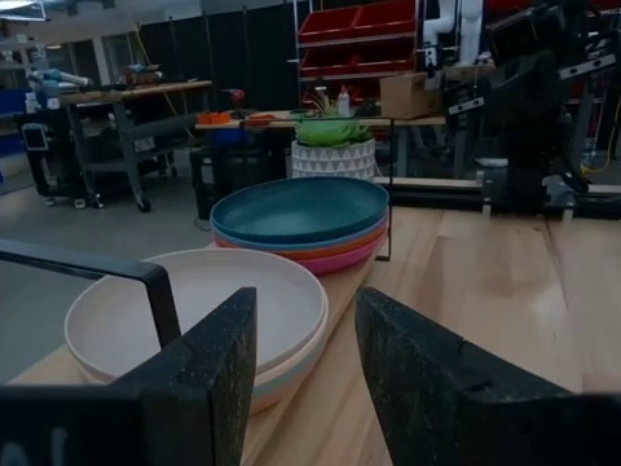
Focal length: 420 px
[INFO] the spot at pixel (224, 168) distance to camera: 10 feet
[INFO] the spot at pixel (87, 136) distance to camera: 13 feet
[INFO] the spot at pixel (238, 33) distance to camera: 15 feet
